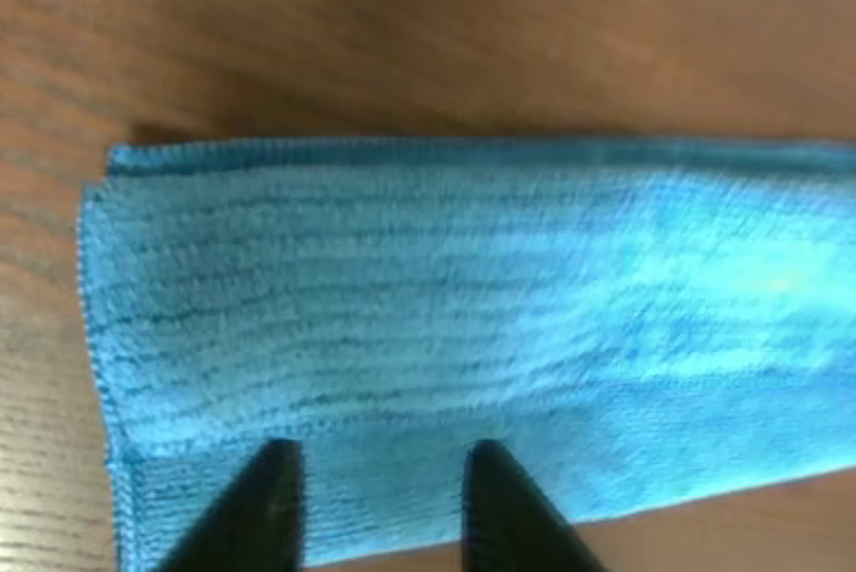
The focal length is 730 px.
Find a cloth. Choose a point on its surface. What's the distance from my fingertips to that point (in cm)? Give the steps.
Where the fingertips would meet: at (370, 477), depth: about 9.5 cm
Cloth: at (657, 308), depth: about 23.4 cm
Ahead = object depth - fingertip depth = 23.4 - 9.5 = 13.9 cm
Right of the fingertips: about 9.1 cm
Down from the fingertips: about -0.5 cm
Total distance = sqrt(ahead^2 + right^2 + down^2) = sqrt(13.9^2 + 9.1^2 + (-0.5)^2) = 16.6 cm
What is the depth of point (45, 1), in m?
0.187
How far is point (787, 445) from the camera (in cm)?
25.9
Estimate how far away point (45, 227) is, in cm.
18.7
